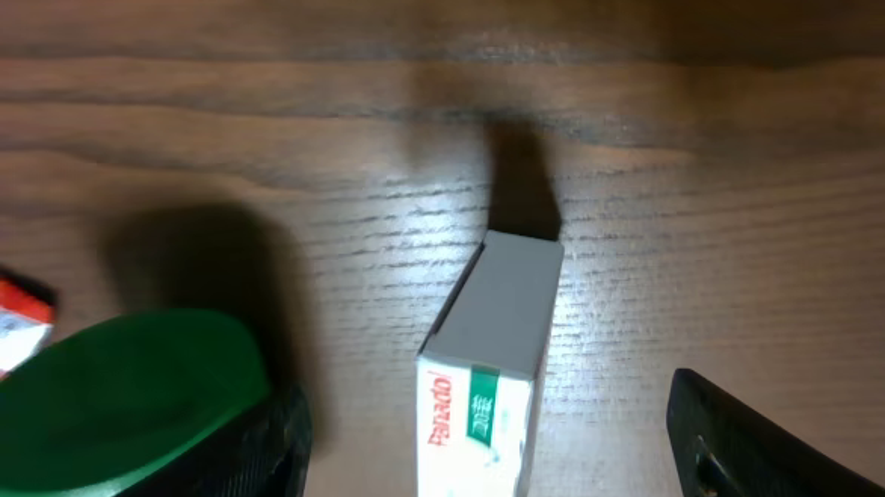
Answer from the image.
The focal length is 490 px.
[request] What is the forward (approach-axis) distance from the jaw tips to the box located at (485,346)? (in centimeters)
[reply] Estimated 0.6 centimeters.
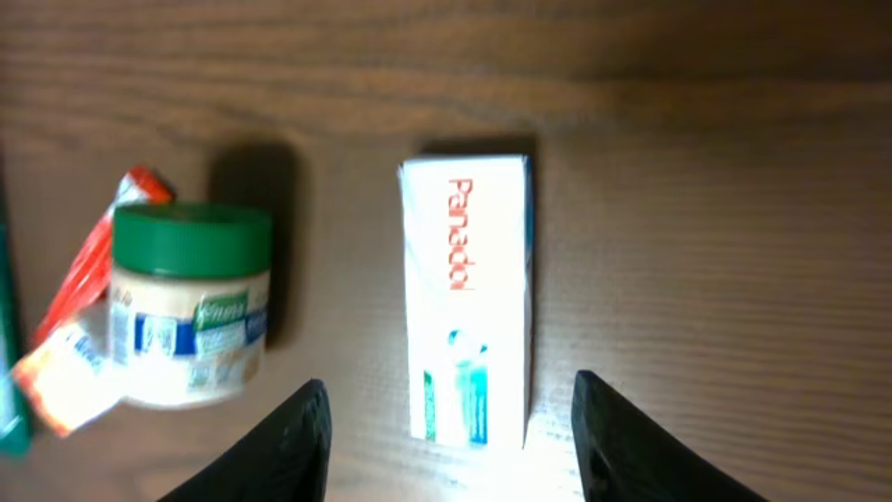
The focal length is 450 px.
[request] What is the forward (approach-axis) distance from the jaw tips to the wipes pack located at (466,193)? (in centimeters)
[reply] Estimated 10.2 centimeters.
